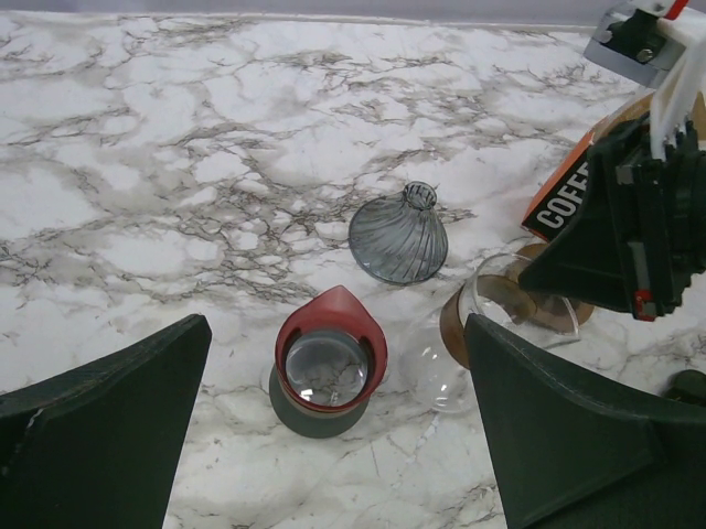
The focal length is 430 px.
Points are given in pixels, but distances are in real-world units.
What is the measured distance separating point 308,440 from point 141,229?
0.869ft

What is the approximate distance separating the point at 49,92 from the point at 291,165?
293 mm

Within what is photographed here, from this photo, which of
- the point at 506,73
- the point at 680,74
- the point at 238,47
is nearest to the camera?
the point at 680,74

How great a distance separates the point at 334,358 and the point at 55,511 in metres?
0.282

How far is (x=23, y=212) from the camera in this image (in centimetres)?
42.6

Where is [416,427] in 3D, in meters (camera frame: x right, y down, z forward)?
(0.054, 0.142, 0.390)

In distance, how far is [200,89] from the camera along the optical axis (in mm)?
522

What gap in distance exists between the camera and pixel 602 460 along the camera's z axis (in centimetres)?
6.8

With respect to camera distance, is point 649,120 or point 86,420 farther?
point 649,120

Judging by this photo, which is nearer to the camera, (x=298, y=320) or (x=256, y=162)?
(x=298, y=320)

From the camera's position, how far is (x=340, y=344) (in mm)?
341

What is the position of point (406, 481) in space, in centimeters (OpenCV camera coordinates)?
(4.3, 18.2, 37.0)

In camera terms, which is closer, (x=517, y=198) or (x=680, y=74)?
(x=680, y=74)

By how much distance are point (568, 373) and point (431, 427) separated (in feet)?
1.064

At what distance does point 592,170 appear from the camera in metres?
0.229

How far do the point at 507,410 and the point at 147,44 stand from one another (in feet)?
2.034

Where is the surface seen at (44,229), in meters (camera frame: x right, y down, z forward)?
(-0.307, -0.040, 0.421)

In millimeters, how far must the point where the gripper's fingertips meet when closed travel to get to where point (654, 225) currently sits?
168

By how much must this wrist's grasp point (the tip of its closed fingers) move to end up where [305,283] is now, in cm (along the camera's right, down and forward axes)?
(-4.5, -0.5, 28.5)

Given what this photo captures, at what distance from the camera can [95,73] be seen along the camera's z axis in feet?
1.680

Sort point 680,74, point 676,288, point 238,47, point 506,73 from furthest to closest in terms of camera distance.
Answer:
point 506,73, point 238,47, point 676,288, point 680,74

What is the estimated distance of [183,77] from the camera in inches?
20.76

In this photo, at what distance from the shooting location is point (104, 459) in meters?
0.088

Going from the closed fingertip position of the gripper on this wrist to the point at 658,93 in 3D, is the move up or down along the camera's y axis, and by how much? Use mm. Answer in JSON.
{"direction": "up", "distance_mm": 101}

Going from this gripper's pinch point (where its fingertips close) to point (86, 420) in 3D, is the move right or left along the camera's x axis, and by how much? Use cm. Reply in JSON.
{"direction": "left", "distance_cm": 4.5}

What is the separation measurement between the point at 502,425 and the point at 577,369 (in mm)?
30

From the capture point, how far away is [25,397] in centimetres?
7.9
